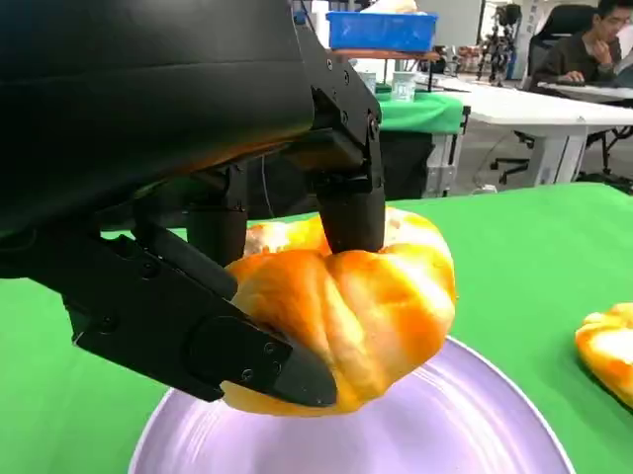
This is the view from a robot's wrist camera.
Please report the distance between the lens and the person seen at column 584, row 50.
237.6 cm
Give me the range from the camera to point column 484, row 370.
23.6 cm
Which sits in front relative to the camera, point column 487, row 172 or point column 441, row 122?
Point column 441, row 122
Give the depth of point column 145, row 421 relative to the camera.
22.2 cm
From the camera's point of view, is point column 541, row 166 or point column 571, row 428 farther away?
Point column 541, row 166
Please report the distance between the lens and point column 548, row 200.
55.0 cm
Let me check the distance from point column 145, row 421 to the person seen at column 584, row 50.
303.6 cm
